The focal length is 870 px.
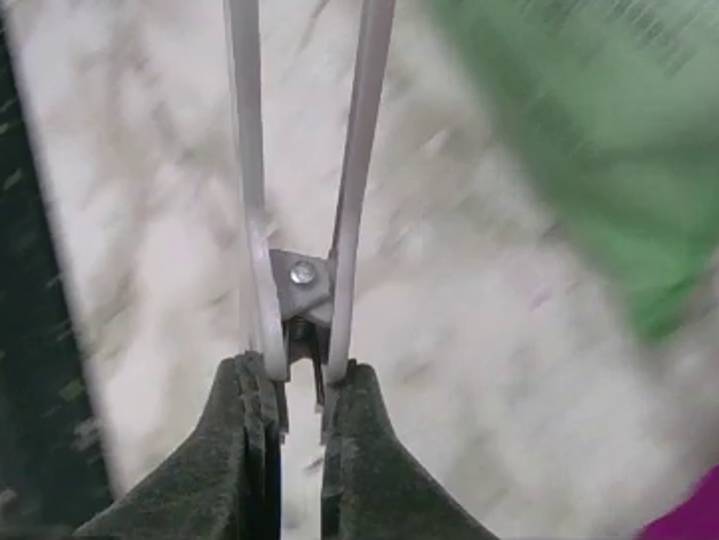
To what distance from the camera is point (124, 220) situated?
0.38m

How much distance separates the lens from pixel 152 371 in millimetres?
368

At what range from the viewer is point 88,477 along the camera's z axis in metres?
0.38

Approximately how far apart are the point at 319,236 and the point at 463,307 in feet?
0.21

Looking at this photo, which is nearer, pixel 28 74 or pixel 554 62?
pixel 554 62

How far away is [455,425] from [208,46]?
7.42 inches

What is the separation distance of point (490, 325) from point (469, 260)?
1.01 inches

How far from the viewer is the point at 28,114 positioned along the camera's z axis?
399 mm

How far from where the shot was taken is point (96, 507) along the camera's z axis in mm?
374

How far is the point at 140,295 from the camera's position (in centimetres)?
37.2

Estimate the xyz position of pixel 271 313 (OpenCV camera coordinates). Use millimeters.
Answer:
(-13, 6, 125)

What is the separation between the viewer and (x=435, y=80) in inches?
13.10

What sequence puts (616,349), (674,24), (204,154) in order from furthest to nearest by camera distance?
(204,154) → (616,349) → (674,24)

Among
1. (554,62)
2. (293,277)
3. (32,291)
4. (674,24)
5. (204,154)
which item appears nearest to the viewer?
(293,277)

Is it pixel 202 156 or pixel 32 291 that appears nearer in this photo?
pixel 202 156

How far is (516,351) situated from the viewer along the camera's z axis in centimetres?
31.6

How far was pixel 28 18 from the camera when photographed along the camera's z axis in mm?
403

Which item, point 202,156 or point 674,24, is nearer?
point 674,24

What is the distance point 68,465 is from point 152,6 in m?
0.21

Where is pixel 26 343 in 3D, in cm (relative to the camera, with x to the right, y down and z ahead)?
(-15.2, 3.4, 39.1)

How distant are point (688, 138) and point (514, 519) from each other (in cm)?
15.0

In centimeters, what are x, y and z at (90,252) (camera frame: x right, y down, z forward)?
(-12.0, -0.8, 38.3)

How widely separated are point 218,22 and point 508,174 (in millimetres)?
143
